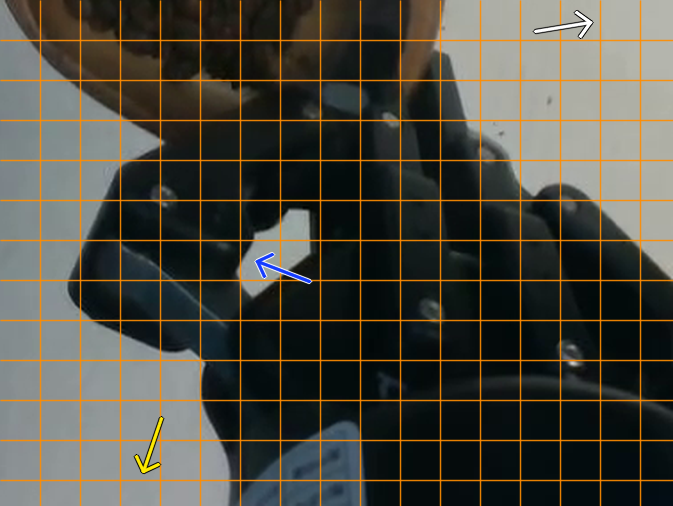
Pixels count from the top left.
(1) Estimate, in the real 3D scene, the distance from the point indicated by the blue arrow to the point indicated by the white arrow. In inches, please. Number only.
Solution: 8
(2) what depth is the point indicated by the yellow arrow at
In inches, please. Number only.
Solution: 23
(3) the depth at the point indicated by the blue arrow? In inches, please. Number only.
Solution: 21
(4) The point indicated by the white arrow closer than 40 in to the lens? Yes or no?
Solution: Yes
